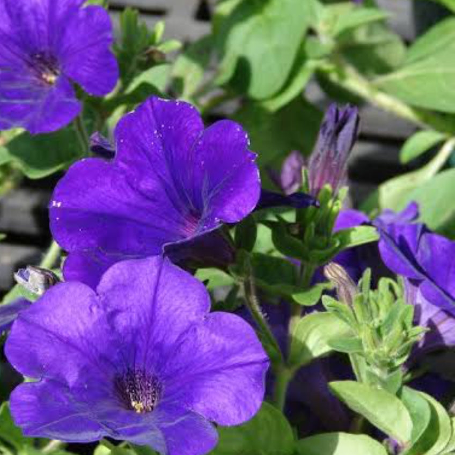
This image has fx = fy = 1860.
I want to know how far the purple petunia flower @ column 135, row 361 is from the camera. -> around 50.1 cm
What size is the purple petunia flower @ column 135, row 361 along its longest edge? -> around 6.9 cm
